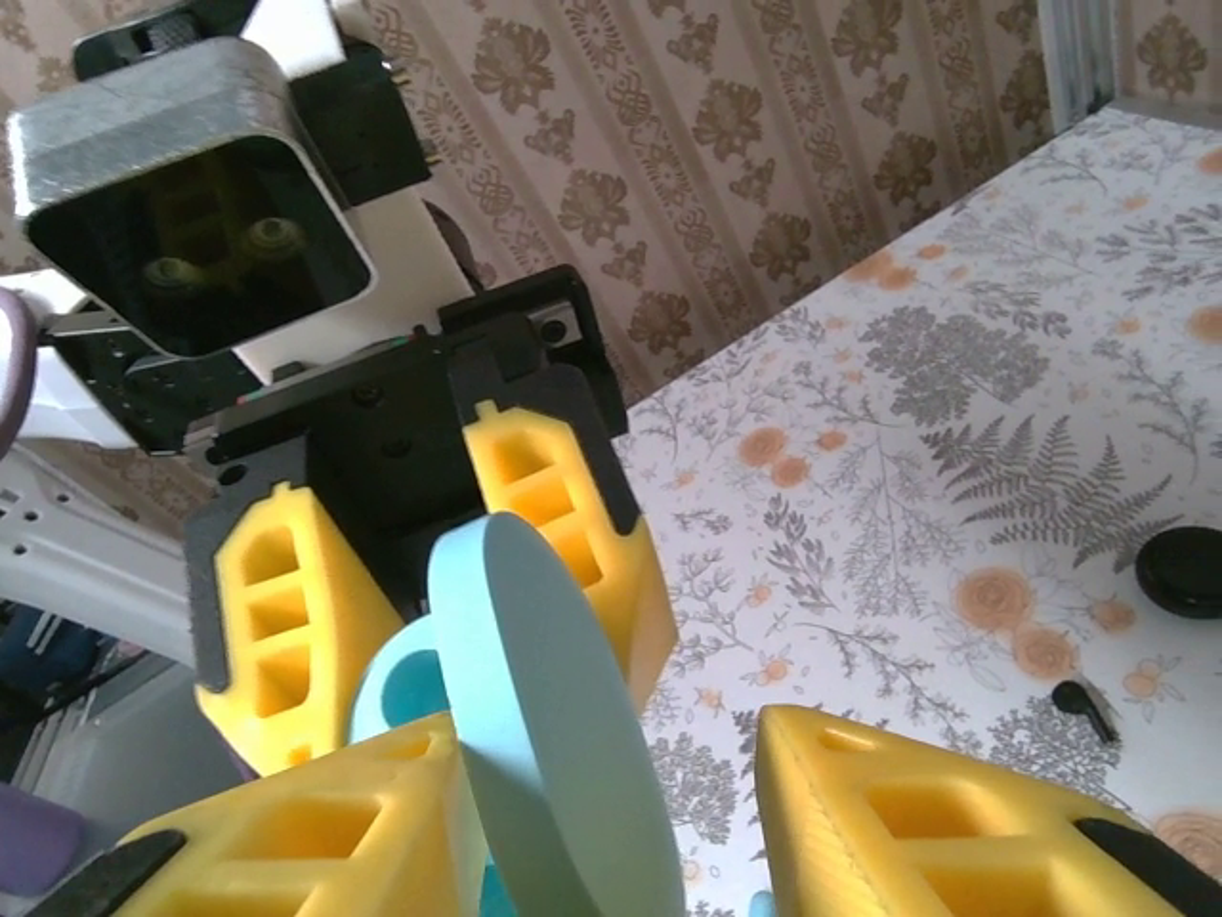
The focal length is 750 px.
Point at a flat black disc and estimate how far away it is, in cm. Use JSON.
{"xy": [1184, 568], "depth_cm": 36.0}
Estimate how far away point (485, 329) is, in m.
0.157
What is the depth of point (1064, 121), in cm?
73.4
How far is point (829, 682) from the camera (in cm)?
43.2
